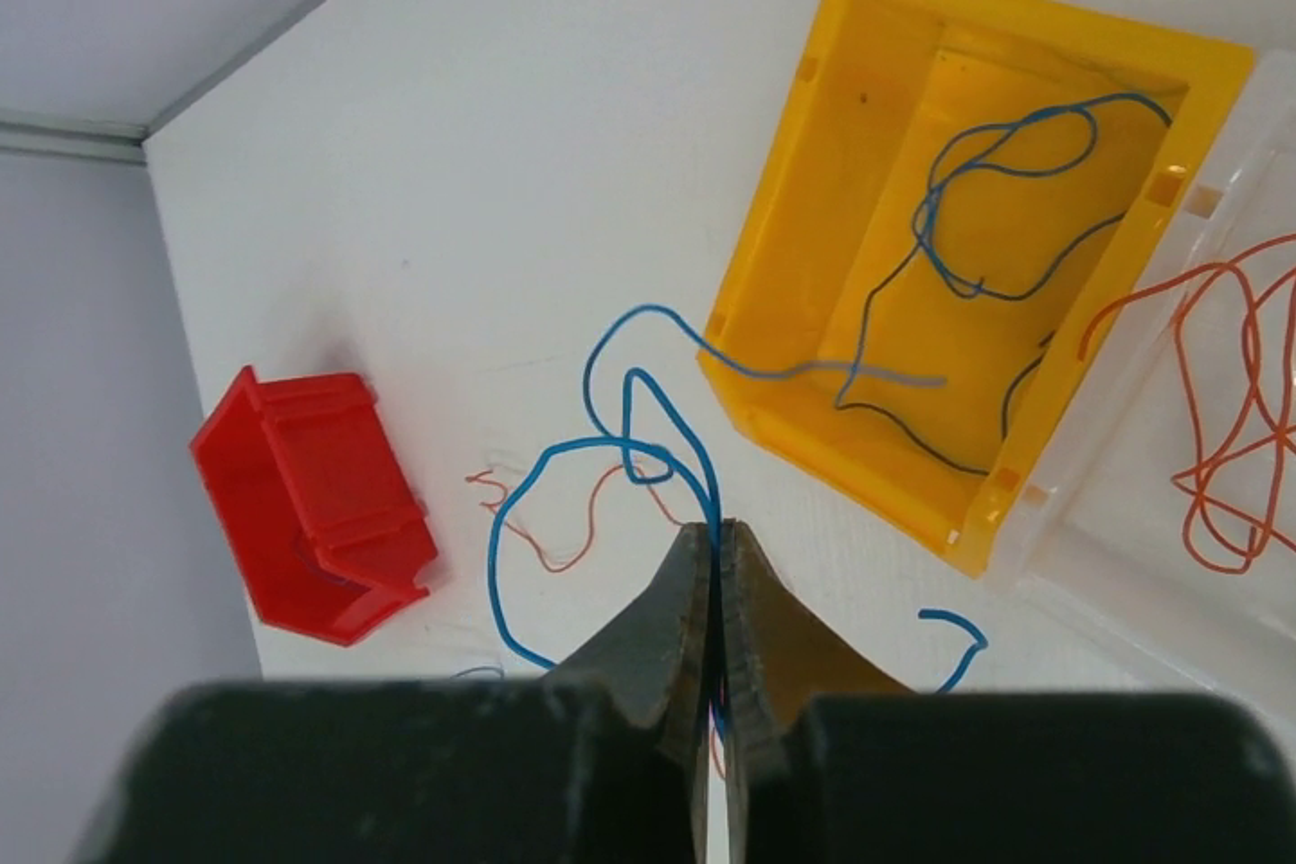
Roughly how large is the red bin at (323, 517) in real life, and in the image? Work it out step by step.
Actual size ≈ 18.2 cm
Edges: (268, 383), (368, 630)
Size in pixels = √((368 − 268)² + (630 − 383)²) = 266 px
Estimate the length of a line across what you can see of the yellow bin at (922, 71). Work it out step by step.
Actual size ≈ 11.3 cm
Edges: (778, 133), (1100, 307)
Size in pixels = √((1100 − 778)² + (307 − 133)²) = 366 px
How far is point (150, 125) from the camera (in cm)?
68.3
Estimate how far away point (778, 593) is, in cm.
10.3
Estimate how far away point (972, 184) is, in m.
0.292
